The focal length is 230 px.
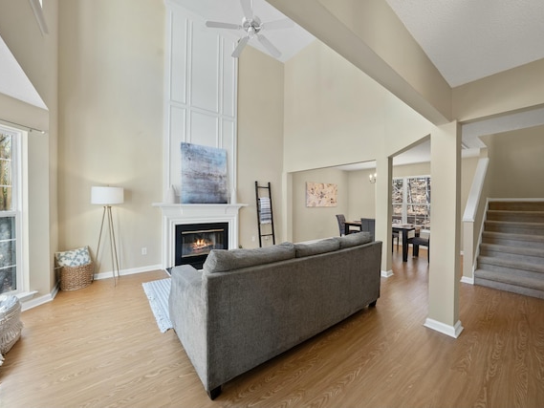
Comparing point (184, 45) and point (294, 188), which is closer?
point (184, 45)

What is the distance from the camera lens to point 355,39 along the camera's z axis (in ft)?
3.55

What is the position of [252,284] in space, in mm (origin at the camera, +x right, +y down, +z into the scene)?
(-136, 571, 1603)

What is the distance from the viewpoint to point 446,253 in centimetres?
227

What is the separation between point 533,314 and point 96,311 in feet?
16.5

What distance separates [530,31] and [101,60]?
16.7 feet

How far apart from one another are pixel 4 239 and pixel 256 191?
4.00 m

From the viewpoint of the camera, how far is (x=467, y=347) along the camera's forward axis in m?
2.04

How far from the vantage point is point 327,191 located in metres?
7.28

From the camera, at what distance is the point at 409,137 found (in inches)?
128

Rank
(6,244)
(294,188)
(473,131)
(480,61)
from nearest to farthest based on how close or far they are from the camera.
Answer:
(480,61), (6,244), (473,131), (294,188)

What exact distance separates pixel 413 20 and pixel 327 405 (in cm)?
246

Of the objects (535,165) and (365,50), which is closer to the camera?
(365,50)

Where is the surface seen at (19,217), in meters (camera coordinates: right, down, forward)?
(-2.96, 0.16, 2.61)

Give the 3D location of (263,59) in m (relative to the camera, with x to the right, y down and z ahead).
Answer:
(-0.21, -3.58, 5.59)

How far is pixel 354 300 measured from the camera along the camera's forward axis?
2438 mm

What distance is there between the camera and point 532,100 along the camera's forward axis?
1.80 meters

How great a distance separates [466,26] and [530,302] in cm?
351

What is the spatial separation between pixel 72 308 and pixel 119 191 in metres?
1.61

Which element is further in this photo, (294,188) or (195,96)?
(294,188)

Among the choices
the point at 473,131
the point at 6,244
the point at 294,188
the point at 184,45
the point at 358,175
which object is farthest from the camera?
the point at 358,175

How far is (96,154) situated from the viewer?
360 centimetres

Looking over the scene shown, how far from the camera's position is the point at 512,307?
280 centimetres
